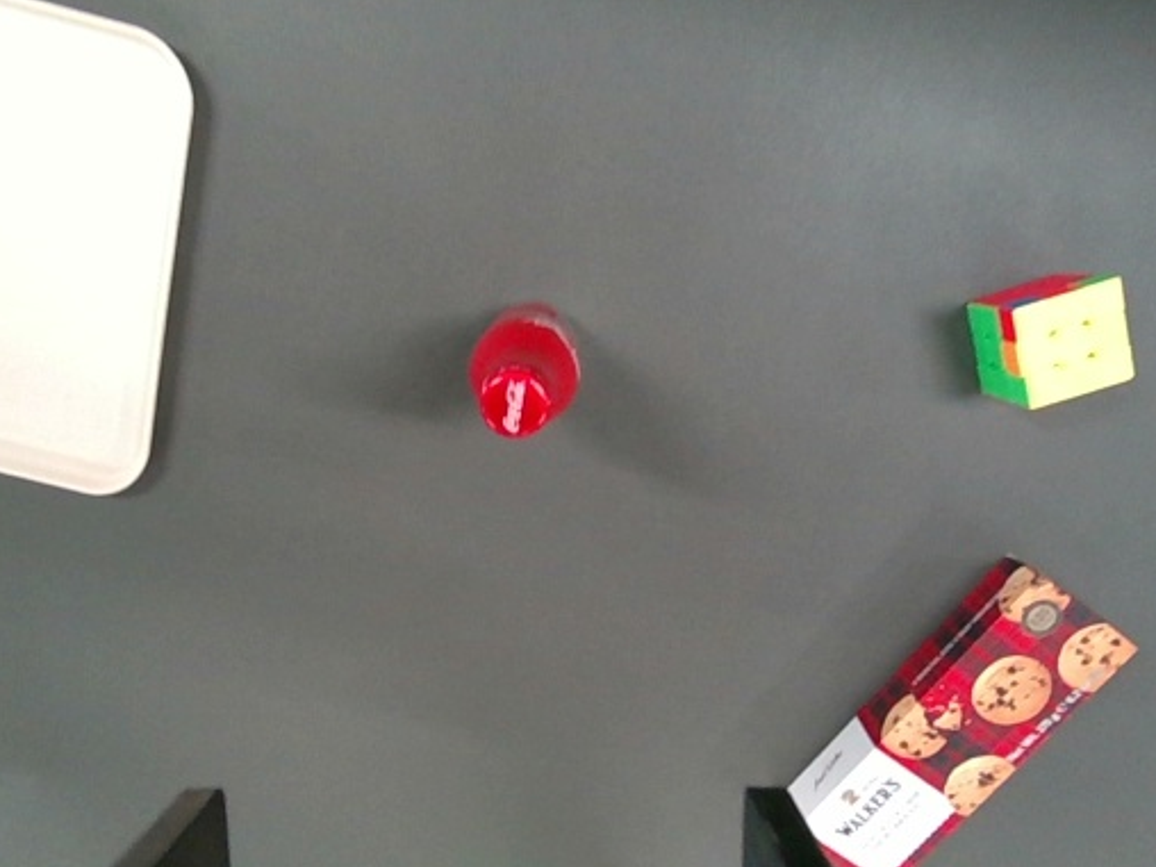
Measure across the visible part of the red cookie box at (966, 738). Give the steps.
True size ≈ 9.7 cm
Edges: (899, 670), (1007, 780)
Apparent size = √((1007 - 899)² + (780 - 670)²) = 154 px
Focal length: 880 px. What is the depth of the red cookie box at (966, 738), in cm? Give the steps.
Depth = focal length × true size / apparent size = 880 × 9.7 / 154 = 55.4 cm
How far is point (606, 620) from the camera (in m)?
0.57
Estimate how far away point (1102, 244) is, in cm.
50.4
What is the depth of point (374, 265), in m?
0.51
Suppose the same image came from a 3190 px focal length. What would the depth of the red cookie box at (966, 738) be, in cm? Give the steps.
Depth = focal length × true size / apparent size = 3190 × 9.7 / 154 = 200.9 cm
